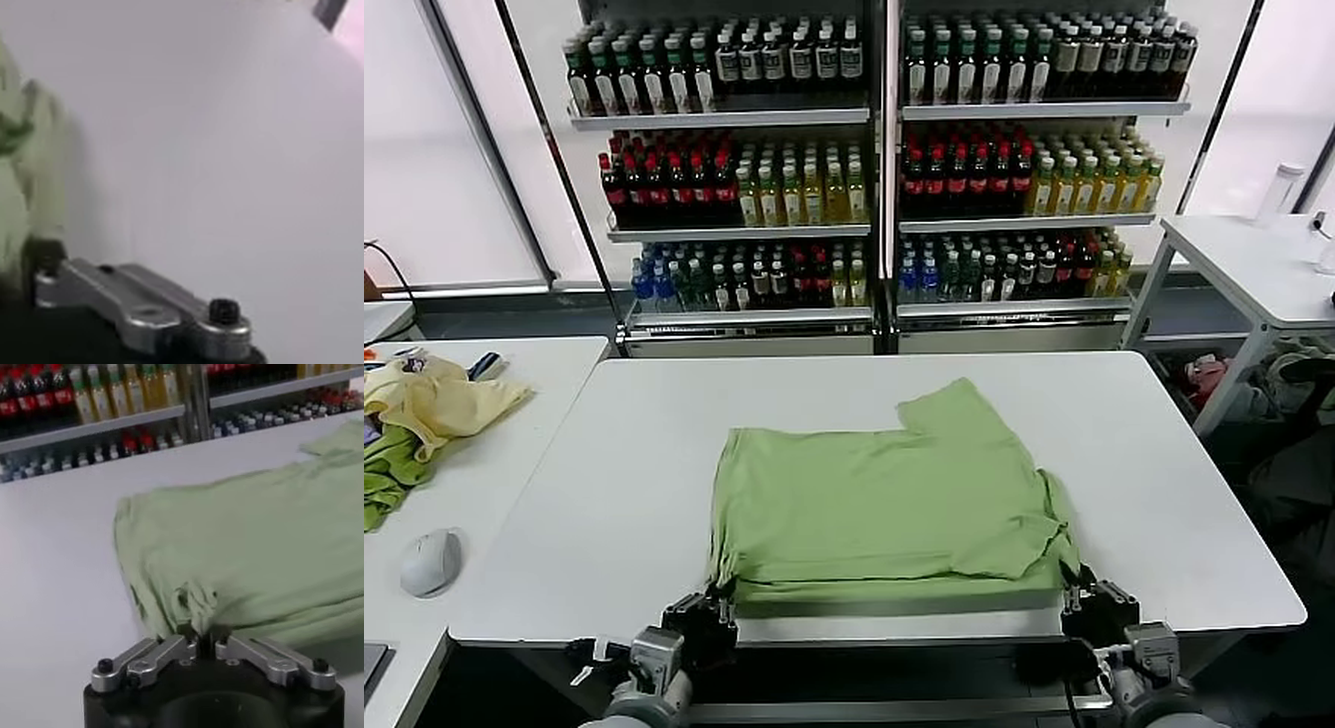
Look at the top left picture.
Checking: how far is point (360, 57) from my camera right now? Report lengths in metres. 2.527
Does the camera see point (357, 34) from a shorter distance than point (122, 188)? no
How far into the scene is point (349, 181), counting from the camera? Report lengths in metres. 0.442
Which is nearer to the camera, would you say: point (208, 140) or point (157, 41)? point (208, 140)
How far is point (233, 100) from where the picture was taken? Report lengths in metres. 0.486
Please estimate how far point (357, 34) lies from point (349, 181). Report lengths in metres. 2.131
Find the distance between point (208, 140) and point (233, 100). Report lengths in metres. 0.070
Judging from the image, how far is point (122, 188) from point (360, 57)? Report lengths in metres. 2.316
